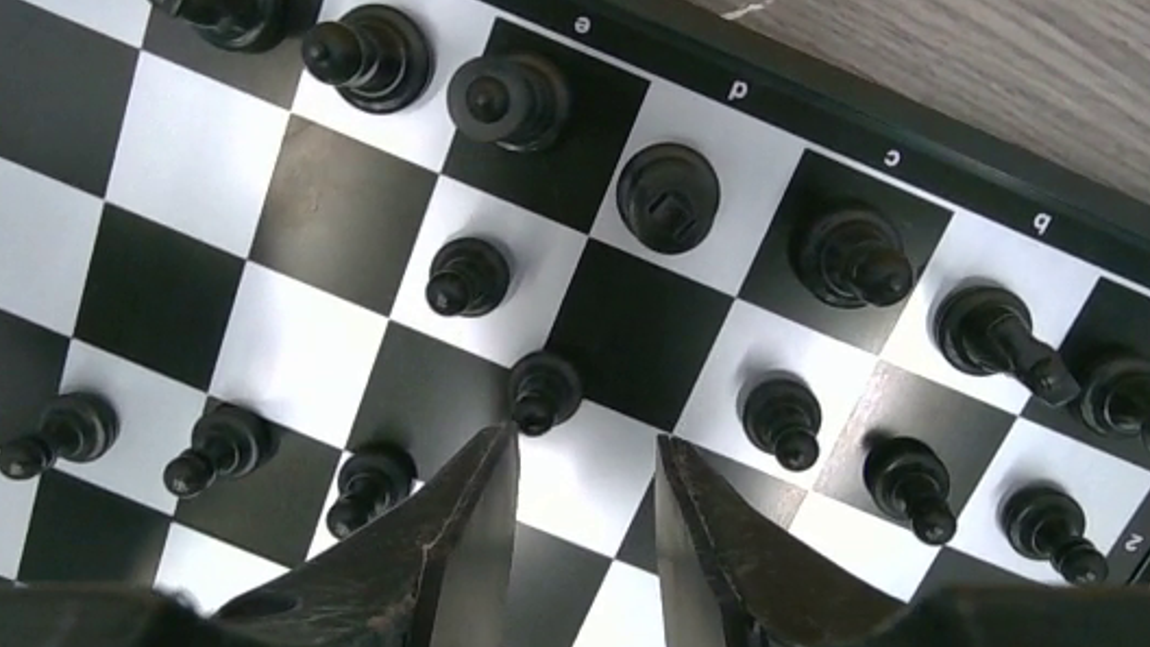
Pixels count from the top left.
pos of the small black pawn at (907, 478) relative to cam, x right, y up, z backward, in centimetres (6.2, -2.5, -16.9)
